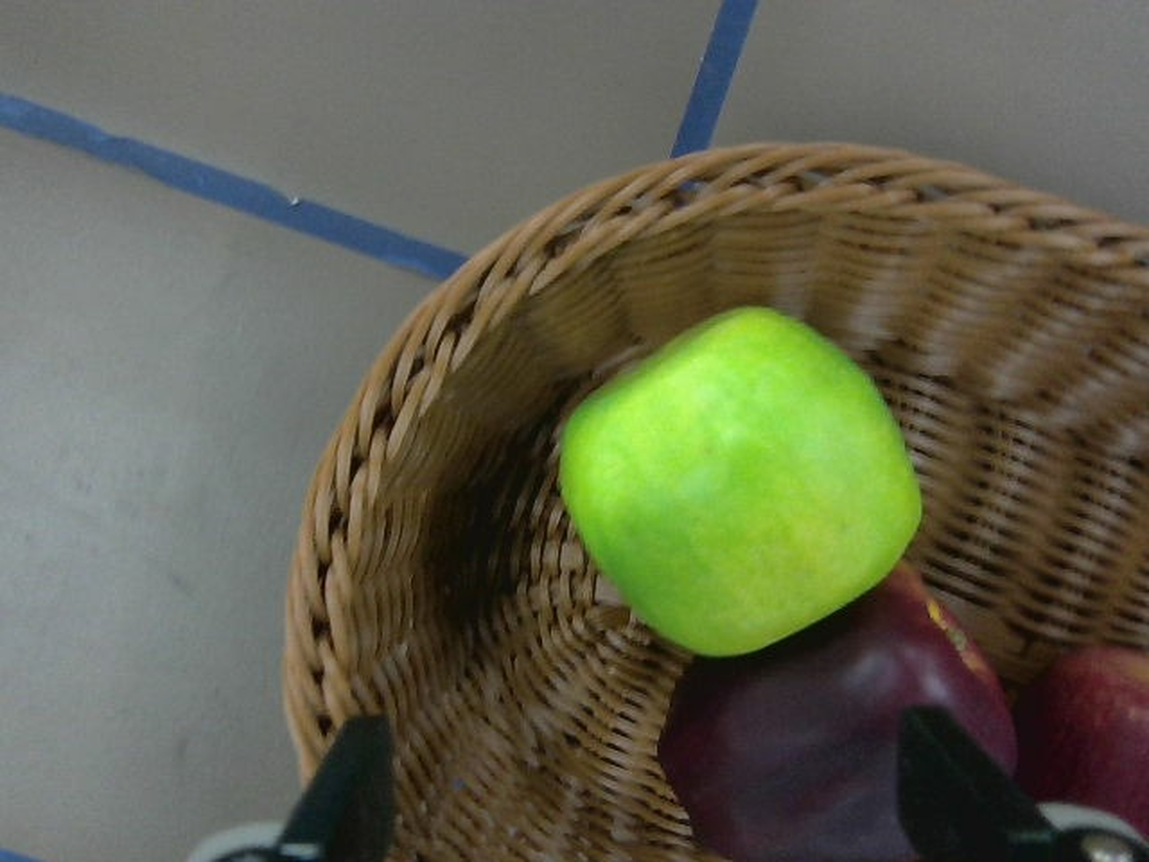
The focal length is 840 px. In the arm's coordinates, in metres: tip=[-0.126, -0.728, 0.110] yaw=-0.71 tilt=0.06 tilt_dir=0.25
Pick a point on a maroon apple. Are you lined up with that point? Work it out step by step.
Maroon apple: pixel (780, 735)
Where the gripper would land: (606, 595)
Offset right in the image: about 0.034 m
Offset up in the image: about -0.015 m
Image right, in the arm's axes = (cos(yaw), sin(yaw)) = (cos(-0.71), sin(-0.71)) = (0.758, -0.652)
Image up, in the arm's axes = (-sin(yaw), cos(yaw)) = (0.652, 0.758)
Move = offset right * image right + offset up * image up = 0.034 * (0.758, -0.652) + (-0.015) * (0.652, 0.758) = (0.016, -0.034) m
Goal = tip + move = (-0.126, -0.728) + (0.016, -0.034) = (-0.110, -0.762) m
Length of the move = sqrt(0.016^2 + (-0.034)^2) = 0.038 m
Lined up (within 0.02 m)? 0.038 >= 0.02, so no
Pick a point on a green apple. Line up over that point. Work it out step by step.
Green apple: pixel (740, 489)
Where the gripper would land: (606, 595)
Offset right in the image: about 0.024 m
Offset up in the image: about 0.043 m
Image right, in the arm's axes = (cos(yaw), sin(yaw)) = (cos(-0.71), sin(-0.71)) = (0.758, -0.652)
Image up, in the arm's axes = (-sin(yaw), cos(yaw)) = (0.652, 0.758)
Move = offset right * image right + offset up * image up = 0.024 * (0.758, -0.652) + 0.043 * (0.652, 0.758) = (0.046, 0.017) m
Goal = tip + move = (-0.126, -0.728) + (0.046, 0.017) = (-0.080, -0.711) m
Length of the move = sqrt(0.046^2 + 0.017^2) = 0.049 m
Lined up already (within 0.02 m)? 0.049 >= 0.02, so no
